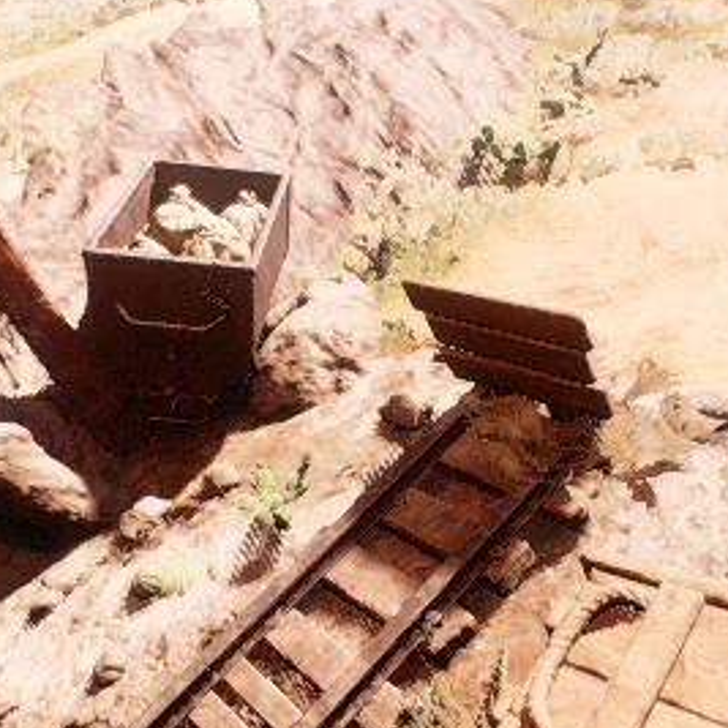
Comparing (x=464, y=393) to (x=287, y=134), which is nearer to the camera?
(x=464, y=393)

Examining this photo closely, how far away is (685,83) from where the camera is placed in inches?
326

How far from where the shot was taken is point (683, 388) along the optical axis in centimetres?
452

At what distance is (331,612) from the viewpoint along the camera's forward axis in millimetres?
4108

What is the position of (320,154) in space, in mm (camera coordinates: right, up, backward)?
(-365, 1881, -7811)

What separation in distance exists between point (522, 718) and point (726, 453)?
8.07ft

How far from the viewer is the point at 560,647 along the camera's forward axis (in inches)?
80.1

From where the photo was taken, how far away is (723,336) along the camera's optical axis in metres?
4.74

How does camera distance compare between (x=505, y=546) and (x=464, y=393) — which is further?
(x=464, y=393)

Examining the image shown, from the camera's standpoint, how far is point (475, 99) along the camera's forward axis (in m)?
9.22

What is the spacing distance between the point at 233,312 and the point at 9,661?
2.23 m

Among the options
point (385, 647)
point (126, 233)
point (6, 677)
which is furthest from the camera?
point (126, 233)

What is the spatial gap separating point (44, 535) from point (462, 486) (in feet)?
8.63

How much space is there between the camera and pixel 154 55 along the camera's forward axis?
26.9ft

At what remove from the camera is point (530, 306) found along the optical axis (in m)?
3.76

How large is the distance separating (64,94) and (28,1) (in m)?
11.8

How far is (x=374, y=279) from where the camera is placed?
7078 mm

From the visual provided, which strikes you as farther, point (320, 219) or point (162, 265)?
point (320, 219)

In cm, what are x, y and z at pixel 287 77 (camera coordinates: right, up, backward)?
(-69, 270, -825)

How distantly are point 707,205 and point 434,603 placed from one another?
4113mm

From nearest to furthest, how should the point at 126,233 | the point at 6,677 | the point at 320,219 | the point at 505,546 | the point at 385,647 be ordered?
the point at 385,647
the point at 505,546
the point at 6,677
the point at 126,233
the point at 320,219

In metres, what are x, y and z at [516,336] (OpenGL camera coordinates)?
(0.72, 0.13, -4.00)

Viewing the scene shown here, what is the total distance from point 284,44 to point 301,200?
209 cm
